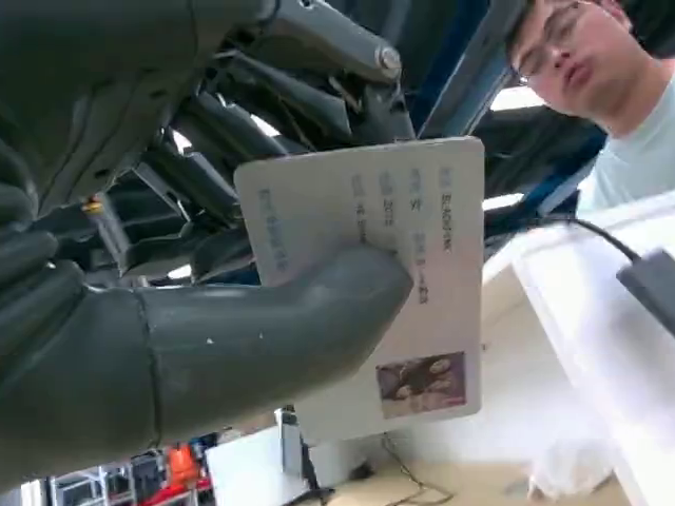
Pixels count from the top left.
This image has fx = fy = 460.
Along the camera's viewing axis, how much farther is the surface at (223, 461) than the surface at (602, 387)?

approximately 99.9 centimetres

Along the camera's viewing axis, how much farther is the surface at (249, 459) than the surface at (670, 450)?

approximately 101.2 centimetres

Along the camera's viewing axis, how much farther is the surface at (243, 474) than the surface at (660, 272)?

approximately 96.9 centimetres

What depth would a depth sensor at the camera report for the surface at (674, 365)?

approximately 31.5 centimetres

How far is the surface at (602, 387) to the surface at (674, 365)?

approximately 6.6 centimetres

